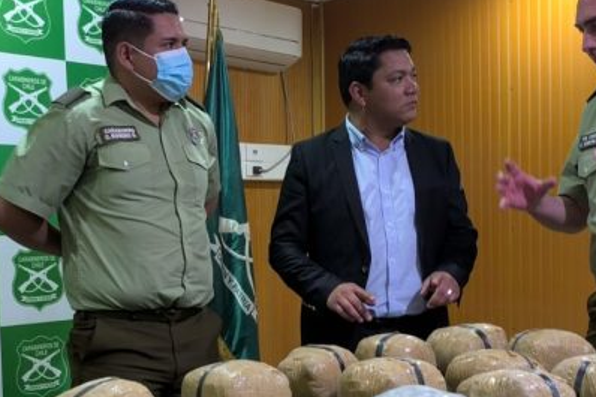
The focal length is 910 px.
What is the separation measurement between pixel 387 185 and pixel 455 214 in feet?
0.76

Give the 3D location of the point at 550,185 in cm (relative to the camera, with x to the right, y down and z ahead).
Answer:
(62, -3, 229)

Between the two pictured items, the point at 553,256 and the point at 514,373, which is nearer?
the point at 514,373

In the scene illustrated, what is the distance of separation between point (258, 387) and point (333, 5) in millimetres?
4929

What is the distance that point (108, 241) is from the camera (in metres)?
2.10

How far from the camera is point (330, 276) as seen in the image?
2587 mm

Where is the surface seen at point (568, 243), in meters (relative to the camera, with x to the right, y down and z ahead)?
(1.39, 0.24, 4.76)

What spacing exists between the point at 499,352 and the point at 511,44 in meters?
3.77

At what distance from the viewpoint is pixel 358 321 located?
234cm

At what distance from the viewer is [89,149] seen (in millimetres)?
2145

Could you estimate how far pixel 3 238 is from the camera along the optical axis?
10.4 ft

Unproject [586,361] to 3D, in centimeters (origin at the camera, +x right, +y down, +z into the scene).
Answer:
(48, 27, 152)

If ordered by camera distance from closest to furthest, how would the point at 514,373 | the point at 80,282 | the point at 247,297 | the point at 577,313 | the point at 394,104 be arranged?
the point at 514,373 → the point at 80,282 → the point at 394,104 → the point at 247,297 → the point at 577,313

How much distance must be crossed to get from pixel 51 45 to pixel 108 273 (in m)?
1.57

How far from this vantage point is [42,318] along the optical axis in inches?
130

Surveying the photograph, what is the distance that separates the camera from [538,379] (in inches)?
52.4

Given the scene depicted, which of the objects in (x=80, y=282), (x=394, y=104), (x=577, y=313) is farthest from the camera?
(x=577, y=313)

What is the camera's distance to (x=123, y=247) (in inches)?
82.3

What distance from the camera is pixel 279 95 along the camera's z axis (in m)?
5.84

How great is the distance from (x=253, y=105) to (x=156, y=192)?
357 centimetres

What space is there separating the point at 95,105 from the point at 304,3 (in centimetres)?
405

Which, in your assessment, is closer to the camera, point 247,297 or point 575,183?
point 575,183

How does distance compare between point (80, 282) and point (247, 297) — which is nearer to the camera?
point (80, 282)
